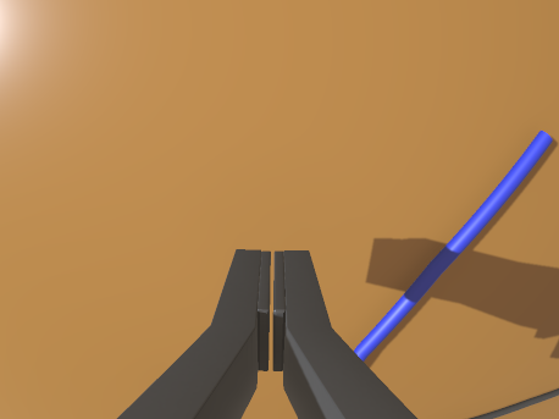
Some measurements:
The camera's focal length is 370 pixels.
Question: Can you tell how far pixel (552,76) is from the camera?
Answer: 10.7 centimetres

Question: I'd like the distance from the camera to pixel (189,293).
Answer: 13.3 centimetres

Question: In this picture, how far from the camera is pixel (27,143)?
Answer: 11.0 centimetres

